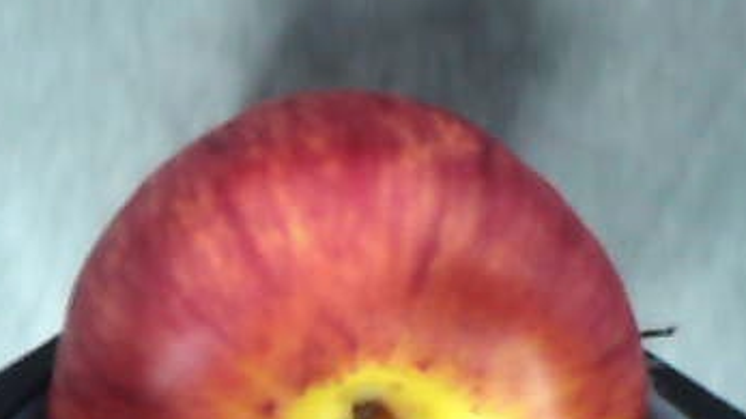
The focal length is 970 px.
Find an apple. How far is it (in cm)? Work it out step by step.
Location: (353, 366)
Edges: (50, 391), (645, 385)
Apparent span = √((645 − 50)² + (391 − 385)²) = 595 px
True span ≈ 6.6 cm
Depth = focal length × true span ÷ apparent span = 970 × 6.6 ÷ 595 = 10.8 cm
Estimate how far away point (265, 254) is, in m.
0.10
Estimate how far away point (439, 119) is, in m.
0.11
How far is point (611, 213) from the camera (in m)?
0.16
